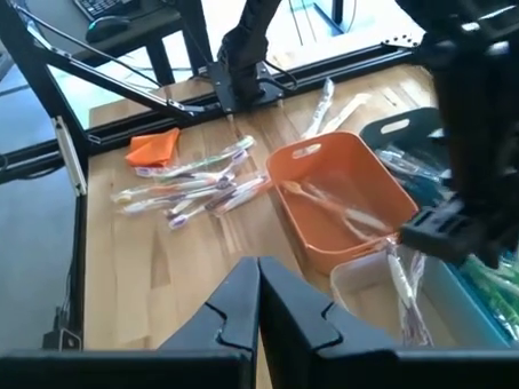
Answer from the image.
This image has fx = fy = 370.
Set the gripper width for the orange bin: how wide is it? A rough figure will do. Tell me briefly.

Close to 15 centimetres.

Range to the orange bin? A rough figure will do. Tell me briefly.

60 centimetres from the camera.

